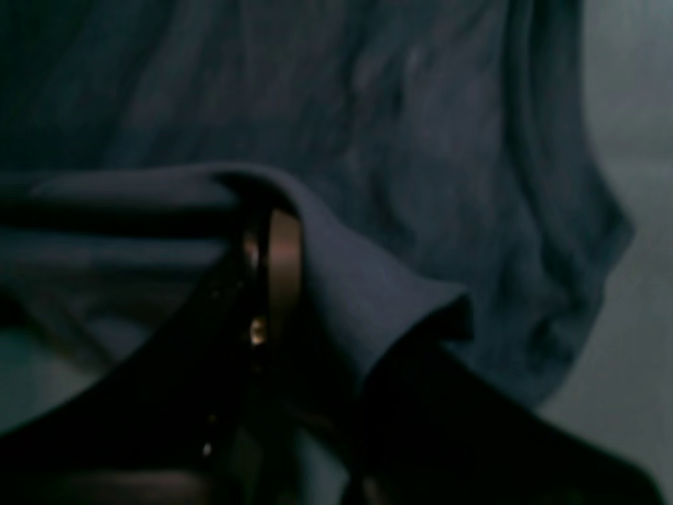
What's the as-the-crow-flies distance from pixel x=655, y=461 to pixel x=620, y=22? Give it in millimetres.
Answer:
159 millimetres
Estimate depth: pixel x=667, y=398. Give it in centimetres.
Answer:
14.2 centimetres
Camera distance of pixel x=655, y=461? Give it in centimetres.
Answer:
13.9 centimetres
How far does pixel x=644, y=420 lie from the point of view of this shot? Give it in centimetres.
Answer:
14.1 centimetres
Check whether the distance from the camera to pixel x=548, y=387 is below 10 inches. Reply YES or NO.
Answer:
YES
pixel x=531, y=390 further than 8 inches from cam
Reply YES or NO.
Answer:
NO
